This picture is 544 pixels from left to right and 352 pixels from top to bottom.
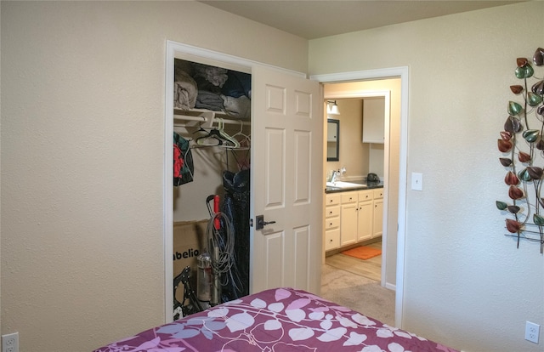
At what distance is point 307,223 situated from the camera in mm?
3281

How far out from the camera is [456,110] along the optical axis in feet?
8.64

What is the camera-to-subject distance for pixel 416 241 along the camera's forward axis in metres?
2.86

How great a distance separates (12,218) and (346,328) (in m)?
1.66

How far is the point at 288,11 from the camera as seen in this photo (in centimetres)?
266

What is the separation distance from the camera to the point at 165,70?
2.38 meters

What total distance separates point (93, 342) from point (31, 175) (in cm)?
100

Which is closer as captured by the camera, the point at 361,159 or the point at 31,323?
the point at 31,323

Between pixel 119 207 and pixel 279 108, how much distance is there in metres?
1.39

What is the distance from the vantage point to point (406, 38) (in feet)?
9.36

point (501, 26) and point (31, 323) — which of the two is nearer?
point (31, 323)

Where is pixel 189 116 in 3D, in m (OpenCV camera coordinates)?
(-0.69, -0.50, 3.16)

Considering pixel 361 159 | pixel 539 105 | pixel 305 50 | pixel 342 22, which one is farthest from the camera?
pixel 361 159

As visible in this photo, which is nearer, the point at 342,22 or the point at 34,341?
the point at 34,341

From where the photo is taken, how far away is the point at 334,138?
19.1ft

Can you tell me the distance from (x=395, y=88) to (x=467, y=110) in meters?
1.66

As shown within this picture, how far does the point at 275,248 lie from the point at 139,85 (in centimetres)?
157

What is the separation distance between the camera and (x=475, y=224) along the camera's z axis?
259cm

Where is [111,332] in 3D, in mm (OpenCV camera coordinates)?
(-939, 914, 2215)

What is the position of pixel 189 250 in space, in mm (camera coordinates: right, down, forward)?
(-698, 626, 3184)

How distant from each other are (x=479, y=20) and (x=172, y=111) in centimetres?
213

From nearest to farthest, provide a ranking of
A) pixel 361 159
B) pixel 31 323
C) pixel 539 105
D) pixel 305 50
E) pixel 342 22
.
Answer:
pixel 31 323 → pixel 539 105 → pixel 342 22 → pixel 305 50 → pixel 361 159

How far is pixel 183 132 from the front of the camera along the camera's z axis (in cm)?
320
